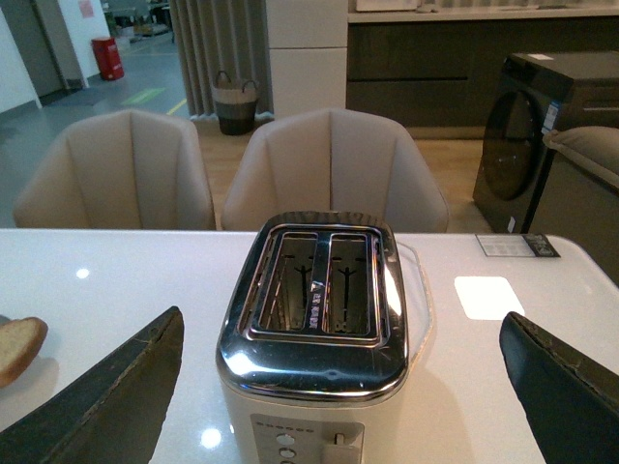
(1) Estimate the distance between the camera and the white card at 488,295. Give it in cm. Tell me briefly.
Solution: The camera is 61.4 centimeters from the white card at 488,295.
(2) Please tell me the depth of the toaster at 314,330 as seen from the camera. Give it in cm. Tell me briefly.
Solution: It's 30.6 centimeters away.
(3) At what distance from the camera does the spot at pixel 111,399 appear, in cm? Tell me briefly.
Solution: Looks like 6.9 centimeters.
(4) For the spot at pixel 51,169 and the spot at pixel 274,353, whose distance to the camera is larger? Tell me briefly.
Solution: It's the spot at pixel 51,169.
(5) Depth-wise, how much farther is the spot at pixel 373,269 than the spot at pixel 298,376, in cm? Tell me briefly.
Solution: The spot at pixel 373,269 is 10.3 centimeters farther back.
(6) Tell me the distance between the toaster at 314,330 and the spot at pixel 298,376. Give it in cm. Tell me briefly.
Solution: 4.4 centimeters or so.
